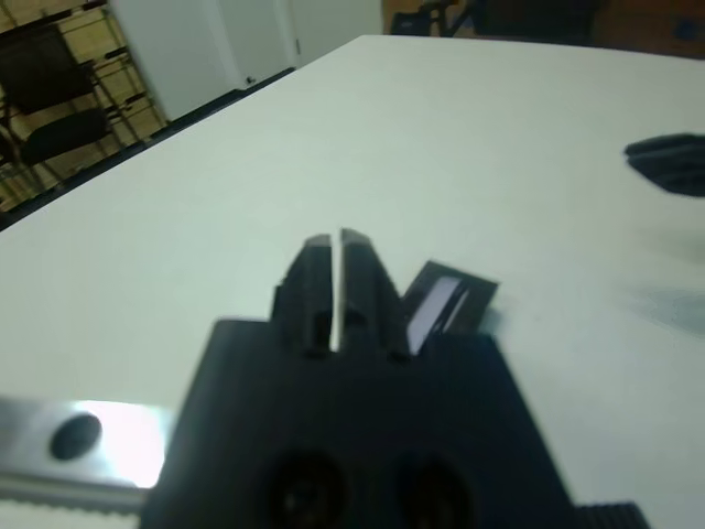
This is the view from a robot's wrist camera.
Q: How far from the camera would you say the point at <60, 234> is? Round it. Write numbers in words.
A: Forty-one centimetres
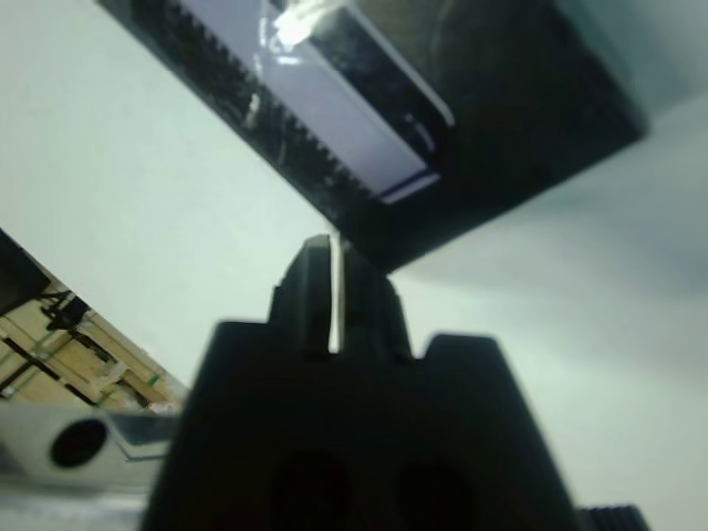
Q: How far from the camera would you say the point at <93, 394> is? Round it. Write numbers in words.
A: Two hundred twenty-five centimetres
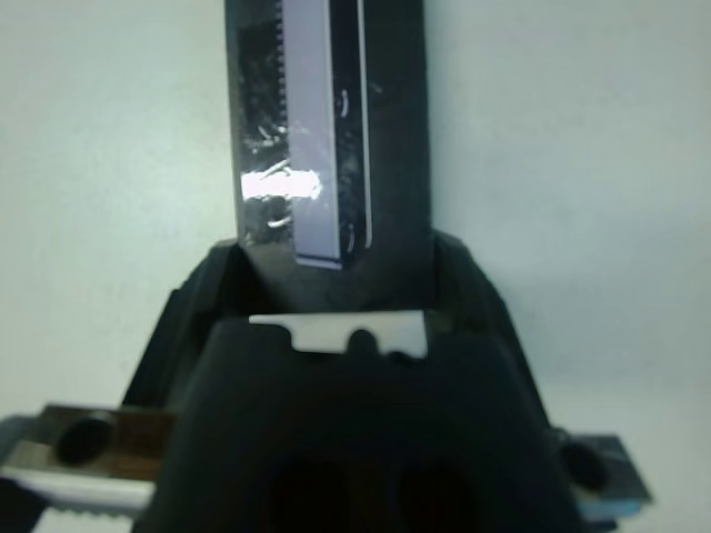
Q: How far from the camera would you say the point at <169, 489> is? Round it. Write numbers in words.
A: Four centimetres
